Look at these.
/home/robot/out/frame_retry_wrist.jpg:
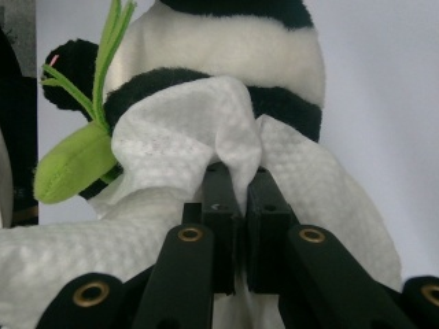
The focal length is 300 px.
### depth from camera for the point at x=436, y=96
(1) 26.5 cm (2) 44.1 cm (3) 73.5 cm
1

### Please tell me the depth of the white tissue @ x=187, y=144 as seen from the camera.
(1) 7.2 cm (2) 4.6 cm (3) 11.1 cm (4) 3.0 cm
3

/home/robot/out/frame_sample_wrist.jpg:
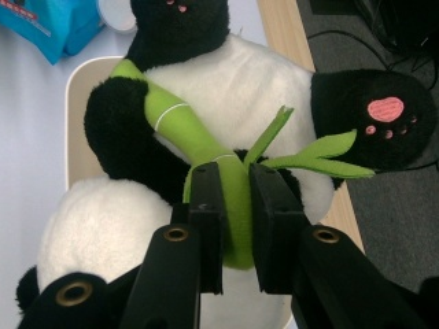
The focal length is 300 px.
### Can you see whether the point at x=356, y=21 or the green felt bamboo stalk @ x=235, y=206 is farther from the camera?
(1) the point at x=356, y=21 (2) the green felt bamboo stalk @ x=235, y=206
1

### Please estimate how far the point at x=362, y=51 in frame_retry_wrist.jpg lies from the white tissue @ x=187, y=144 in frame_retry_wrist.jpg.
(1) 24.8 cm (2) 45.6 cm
1

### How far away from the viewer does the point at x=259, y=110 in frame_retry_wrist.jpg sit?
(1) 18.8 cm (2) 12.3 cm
2

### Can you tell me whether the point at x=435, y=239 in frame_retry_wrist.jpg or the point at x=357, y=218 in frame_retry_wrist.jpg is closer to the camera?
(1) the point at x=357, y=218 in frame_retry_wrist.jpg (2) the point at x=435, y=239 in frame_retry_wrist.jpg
1

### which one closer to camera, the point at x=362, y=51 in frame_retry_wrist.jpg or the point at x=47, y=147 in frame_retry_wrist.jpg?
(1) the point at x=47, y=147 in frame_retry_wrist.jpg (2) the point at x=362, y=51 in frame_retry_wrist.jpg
1

